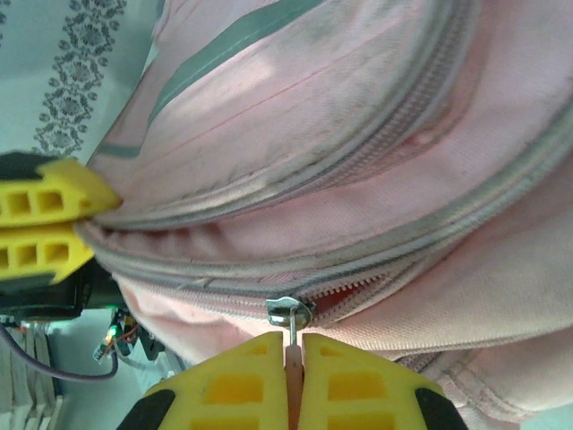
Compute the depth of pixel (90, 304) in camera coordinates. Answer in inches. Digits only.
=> 15.0
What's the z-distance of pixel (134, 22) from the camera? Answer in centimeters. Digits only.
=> 56.6
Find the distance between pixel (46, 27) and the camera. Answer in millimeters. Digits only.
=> 507
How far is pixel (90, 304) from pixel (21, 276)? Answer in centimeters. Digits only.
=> 24.5
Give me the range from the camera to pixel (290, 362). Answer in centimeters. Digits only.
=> 7.6
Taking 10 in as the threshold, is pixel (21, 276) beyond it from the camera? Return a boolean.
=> False
